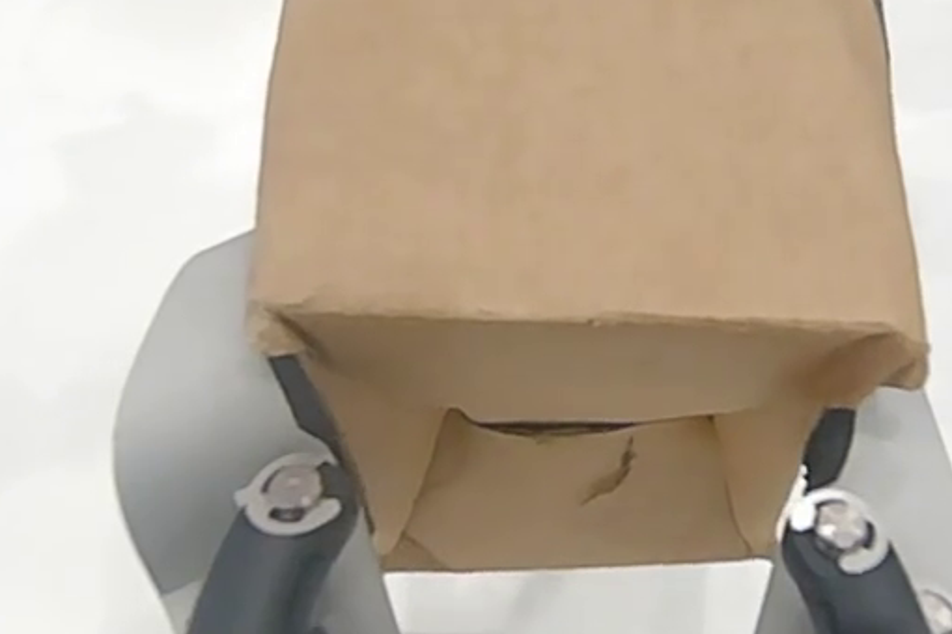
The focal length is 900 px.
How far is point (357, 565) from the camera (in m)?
0.087
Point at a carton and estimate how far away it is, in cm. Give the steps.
Pixel: (581, 96)
Opposite edges: (259, 190), (916, 259)
Apparent size = √((916 - 259)² + (259 - 190)²) = 661 px
Physical size ≈ 7.3 cm
Depth = focal length · physical size / apparent size = 900 · 7.3 / 661 = 9.9 cm
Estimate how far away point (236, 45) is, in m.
0.395
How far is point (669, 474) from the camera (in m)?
0.147
